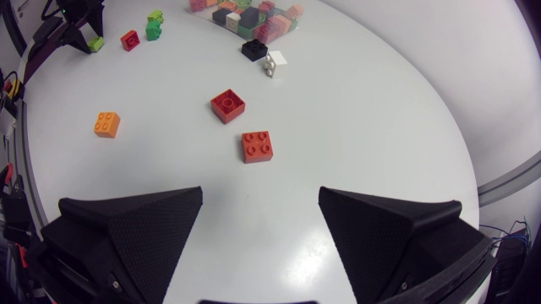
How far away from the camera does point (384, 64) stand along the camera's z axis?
386 mm

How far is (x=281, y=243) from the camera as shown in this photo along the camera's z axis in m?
0.194

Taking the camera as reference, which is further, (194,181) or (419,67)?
(419,67)

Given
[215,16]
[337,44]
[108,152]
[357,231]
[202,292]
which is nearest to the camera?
[357,231]

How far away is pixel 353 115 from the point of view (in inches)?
11.40

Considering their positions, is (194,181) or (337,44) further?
(337,44)

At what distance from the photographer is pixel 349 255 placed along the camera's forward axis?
67mm

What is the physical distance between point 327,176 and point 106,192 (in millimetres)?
289

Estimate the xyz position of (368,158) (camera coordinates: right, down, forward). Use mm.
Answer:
(160, 24, 259)

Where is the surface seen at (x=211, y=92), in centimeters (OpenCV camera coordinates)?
(-7.3, -7.2, 26.3)

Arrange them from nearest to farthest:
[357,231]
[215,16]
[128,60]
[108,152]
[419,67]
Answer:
[357,231]
[108,152]
[128,60]
[215,16]
[419,67]

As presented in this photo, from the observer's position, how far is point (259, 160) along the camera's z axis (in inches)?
8.79

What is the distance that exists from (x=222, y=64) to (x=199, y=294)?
0.324 m

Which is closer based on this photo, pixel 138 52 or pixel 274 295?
pixel 274 295

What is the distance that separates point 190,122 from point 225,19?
22.7cm

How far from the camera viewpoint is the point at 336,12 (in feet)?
1.552

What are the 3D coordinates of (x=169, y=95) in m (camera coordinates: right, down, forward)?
(-0.136, -0.069, 0.251)

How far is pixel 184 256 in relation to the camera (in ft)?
0.560

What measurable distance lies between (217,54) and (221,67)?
0.036 meters

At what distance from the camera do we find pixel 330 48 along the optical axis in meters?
0.360

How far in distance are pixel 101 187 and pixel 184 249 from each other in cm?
13.8

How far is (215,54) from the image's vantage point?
29.8 centimetres

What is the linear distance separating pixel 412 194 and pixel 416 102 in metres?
0.245
